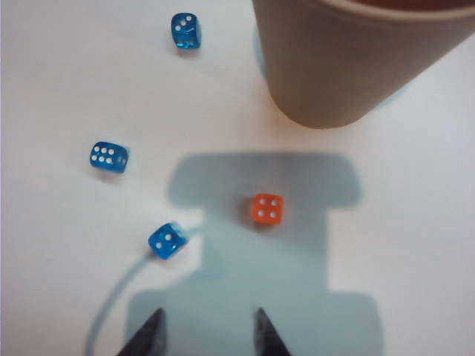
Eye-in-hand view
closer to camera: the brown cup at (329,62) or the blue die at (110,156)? the brown cup
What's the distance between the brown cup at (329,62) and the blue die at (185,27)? approx. 9 cm
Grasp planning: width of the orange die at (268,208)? approx. 1 cm
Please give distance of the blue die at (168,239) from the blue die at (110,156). approx. 4 cm
